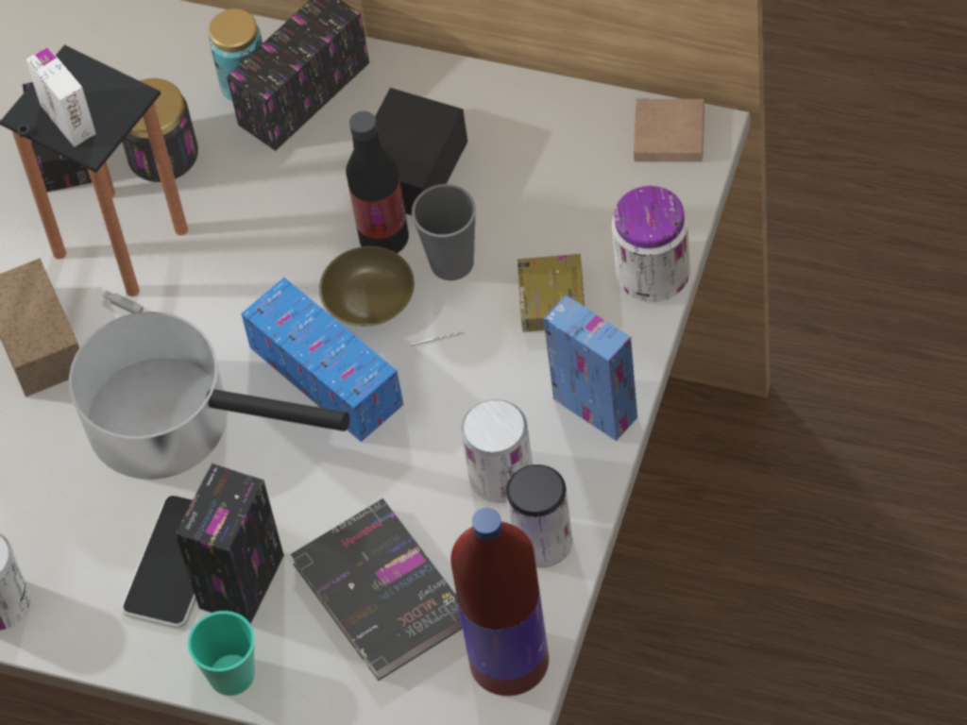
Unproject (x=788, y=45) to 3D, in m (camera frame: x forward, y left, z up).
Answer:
(5.043, -0.444, 0.461)

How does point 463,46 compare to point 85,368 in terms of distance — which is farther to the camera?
point 463,46

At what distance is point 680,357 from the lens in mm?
4707

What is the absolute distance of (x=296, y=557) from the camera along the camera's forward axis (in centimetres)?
385.8

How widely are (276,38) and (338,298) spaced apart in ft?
1.107

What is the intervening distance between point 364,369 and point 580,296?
0.275m

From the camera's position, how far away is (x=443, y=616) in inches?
149.71

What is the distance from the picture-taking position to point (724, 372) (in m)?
4.705

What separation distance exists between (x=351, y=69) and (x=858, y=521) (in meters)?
0.956

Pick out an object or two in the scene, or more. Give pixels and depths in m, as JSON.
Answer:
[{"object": "cup", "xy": [224, 651], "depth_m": 3.815}]

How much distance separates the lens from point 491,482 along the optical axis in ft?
12.669

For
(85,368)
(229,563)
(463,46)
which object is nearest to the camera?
(229,563)

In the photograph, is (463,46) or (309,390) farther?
(463,46)

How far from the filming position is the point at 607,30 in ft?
13.541

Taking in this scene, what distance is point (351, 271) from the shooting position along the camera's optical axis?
13.377 feet

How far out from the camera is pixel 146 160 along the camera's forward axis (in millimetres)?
4134

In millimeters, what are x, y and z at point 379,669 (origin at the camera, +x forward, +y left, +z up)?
(3780, 114, -336)

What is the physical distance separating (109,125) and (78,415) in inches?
13.07
